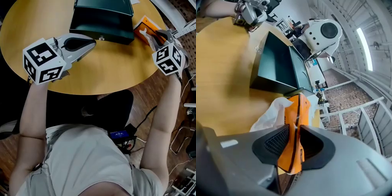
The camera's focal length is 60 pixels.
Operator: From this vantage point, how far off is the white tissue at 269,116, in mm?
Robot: Approximately 121 mm
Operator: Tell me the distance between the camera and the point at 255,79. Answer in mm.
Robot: Approximately 100 mm
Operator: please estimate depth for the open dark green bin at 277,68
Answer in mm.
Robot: Approximately 213 mm
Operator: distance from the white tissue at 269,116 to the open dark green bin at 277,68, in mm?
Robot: Approximately 178 mm
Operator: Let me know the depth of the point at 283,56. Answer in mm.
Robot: Approximately 248 mm
